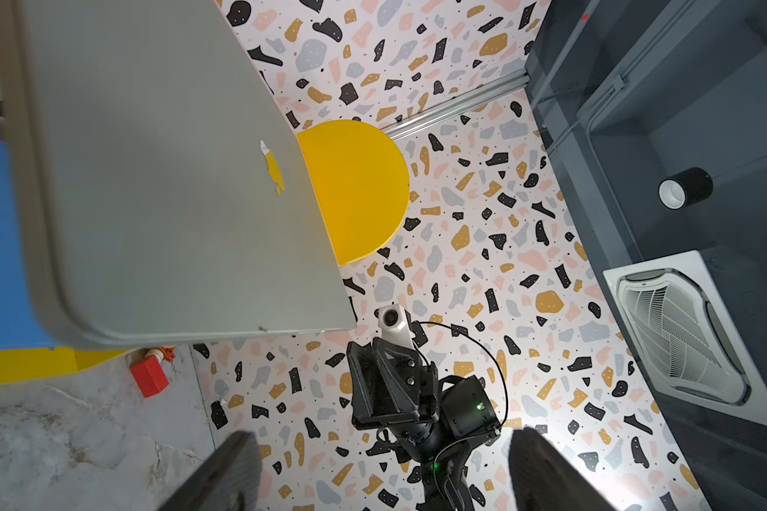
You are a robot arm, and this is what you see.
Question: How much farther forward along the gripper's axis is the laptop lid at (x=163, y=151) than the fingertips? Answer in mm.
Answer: 43 millimeters forward.

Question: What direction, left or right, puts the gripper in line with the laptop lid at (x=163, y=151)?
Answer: Hmm, left.

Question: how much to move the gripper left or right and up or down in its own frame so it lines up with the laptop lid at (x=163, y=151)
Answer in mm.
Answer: Move 68 millimeters left and 68 millimeters up.

